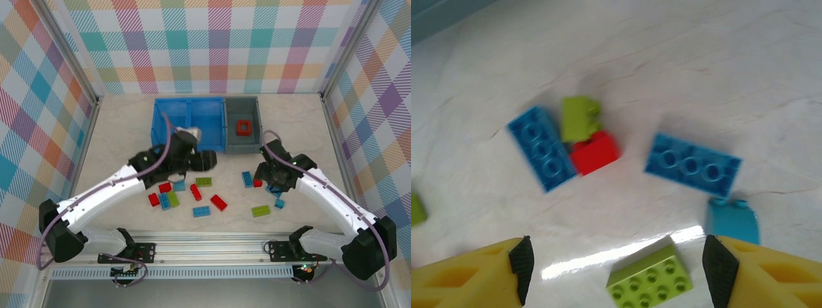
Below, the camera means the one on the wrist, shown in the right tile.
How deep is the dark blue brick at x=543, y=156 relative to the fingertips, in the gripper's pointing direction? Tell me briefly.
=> Close to 11.1 cm.
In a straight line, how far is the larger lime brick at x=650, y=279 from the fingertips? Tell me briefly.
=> I'd put it at 13.0 cm.
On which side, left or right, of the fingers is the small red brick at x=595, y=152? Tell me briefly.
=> I'd say left.
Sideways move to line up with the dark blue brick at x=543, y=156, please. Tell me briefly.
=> Probably 5.8 cm left.
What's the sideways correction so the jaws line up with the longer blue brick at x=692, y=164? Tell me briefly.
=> It comes to 5.5 cm right.
